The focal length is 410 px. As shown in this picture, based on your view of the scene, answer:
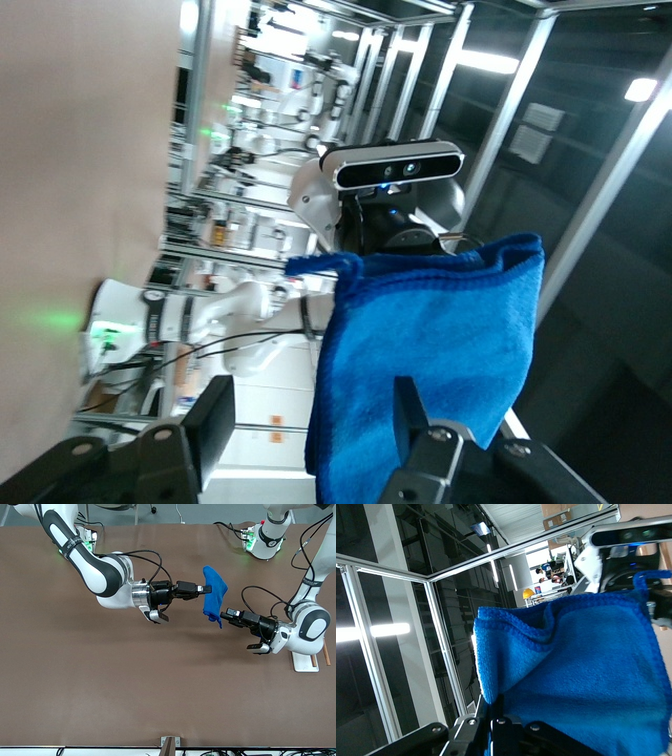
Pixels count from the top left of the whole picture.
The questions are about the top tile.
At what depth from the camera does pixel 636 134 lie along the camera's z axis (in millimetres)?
986

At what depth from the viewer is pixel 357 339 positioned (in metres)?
0.182

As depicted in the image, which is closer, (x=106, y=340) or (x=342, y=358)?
(x=342, y=358)

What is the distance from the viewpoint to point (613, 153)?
3.394 ft

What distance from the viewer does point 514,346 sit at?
0.199m

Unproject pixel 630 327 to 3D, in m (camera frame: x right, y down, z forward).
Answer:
(1.714, 0.415, 2.373)

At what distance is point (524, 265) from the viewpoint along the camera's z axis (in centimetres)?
18.9

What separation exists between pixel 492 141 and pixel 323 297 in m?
0.996

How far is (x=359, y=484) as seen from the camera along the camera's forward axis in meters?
0.204

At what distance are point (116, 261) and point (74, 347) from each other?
26.5 cm

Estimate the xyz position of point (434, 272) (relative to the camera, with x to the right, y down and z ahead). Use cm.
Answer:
(4.3, 0.7, 18.4)

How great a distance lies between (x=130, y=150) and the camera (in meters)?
0.980

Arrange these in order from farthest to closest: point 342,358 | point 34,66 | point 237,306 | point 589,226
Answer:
point 589,226, point 237,306, point 34,66, point 342,358

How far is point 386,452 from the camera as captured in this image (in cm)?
20.3

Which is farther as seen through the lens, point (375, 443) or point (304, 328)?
point (304, 328)

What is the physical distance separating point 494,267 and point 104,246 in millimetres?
934

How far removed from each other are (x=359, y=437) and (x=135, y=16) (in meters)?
1.001
